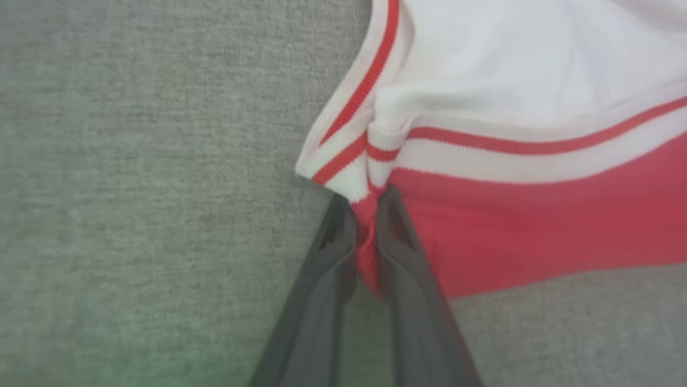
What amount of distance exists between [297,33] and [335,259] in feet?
0.234

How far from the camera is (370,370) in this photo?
9.4 centimetres

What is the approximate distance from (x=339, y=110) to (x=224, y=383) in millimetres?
76

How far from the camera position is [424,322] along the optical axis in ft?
0.209

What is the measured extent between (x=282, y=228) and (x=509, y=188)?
67mm

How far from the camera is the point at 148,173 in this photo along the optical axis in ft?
0.312

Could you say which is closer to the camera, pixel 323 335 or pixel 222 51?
pixel 323 335

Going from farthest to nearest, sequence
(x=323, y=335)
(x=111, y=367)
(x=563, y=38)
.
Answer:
(x=563, y=38) > (x=111, y=367) > (x=323, y=335)

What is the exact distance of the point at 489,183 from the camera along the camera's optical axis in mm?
100

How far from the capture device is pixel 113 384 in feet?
0.287

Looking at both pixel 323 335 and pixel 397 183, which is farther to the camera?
pixel 397 183

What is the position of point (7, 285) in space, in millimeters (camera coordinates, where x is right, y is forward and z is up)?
(-79, 88, -22)

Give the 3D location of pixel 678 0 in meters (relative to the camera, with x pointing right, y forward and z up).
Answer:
(0.130, 0.114, 0.075)

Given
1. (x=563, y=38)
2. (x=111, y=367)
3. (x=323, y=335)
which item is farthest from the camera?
(x=563, y=38)

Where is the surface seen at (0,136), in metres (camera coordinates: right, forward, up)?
(-0.087, 0.094, 0.015)

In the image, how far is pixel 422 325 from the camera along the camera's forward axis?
0.209 feet

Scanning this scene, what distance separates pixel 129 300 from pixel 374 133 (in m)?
0.073

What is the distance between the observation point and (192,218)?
0.310 feet

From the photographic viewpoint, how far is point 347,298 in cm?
7.7

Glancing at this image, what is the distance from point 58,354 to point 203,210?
0.045m

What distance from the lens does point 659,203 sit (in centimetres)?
10.9

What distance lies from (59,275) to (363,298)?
0.074 m
